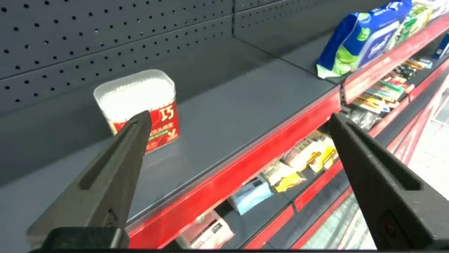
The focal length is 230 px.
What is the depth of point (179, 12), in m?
0.490
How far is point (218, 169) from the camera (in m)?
0.296
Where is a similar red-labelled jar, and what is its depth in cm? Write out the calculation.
Location: (139, 92)
Edges: (109, 125), (174, 95)
Span in pixels = sqrt((174 - 109)^2 + (125 - 95)^2) = 72 px
Real span: about 8.4 cm
Distance = focal length * real span / span in pixels = 230 * 8.4 / 72 = 26.8 cm
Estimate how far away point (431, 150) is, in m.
1.559
